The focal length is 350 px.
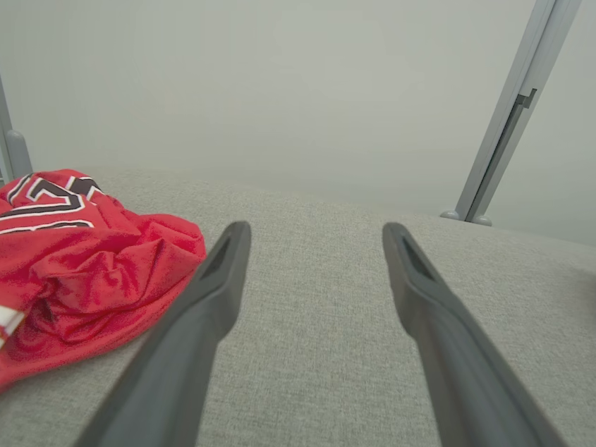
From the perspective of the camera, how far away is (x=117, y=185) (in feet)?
1.312

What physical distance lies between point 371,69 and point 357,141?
133 mm

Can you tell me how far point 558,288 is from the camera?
11.66 inches

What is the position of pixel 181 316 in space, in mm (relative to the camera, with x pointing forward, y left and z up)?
(75, 24, -20)

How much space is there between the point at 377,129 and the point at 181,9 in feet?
1.336

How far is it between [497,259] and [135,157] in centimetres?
72.4

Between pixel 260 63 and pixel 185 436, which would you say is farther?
pixel 260 63

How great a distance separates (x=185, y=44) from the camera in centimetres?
62.2

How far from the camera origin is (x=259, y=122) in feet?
2.204

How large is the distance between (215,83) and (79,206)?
0.473 meters

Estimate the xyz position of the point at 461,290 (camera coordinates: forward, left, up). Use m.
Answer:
(0.278, -0.136, -0.056)

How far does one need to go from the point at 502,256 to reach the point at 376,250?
0.138m

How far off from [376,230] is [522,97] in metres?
0.452

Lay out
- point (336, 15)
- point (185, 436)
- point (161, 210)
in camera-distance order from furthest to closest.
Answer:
point (336, 15) → point (161, 210) → point (185, 436)

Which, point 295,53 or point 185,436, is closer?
point 185,436

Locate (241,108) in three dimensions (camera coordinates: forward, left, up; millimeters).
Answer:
(665, 109, 223)

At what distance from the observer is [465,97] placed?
577 mm

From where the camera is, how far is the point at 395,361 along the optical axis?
21.4cm

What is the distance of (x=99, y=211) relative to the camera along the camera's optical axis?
0.258 m

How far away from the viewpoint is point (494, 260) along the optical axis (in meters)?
0.329

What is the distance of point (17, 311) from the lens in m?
0.184

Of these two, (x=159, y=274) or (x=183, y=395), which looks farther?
(x=159, y=274)

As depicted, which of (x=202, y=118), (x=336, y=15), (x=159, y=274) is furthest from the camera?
(x=202, y=118)
